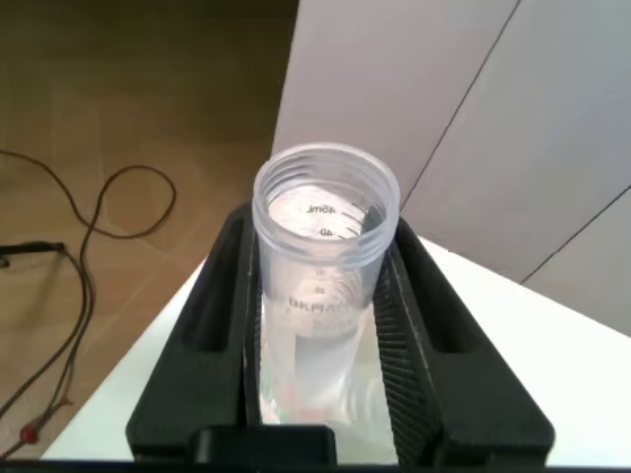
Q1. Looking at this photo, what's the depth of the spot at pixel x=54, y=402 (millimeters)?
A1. 837 mm

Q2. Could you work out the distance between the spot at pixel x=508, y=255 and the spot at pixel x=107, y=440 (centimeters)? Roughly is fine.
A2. 116 cm

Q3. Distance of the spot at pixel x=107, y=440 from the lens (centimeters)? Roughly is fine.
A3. 20 cm

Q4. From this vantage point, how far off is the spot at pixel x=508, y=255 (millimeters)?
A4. 1182 mm

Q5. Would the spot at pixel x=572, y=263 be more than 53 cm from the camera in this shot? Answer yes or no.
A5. yes

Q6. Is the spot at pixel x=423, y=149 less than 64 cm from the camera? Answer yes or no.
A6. no

